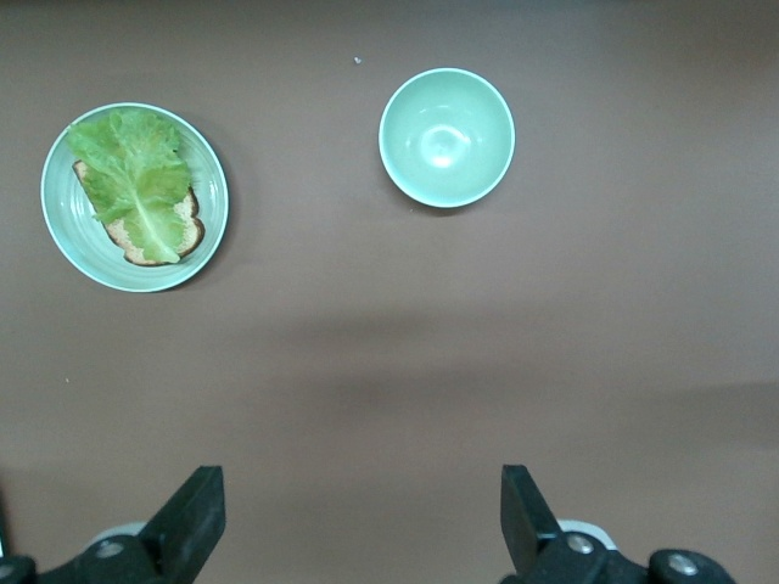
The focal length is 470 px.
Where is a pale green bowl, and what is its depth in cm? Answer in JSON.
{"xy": [447, 124], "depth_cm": 50.3}
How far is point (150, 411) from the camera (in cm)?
55.5
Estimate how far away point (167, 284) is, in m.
0.513
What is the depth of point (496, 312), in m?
0.542
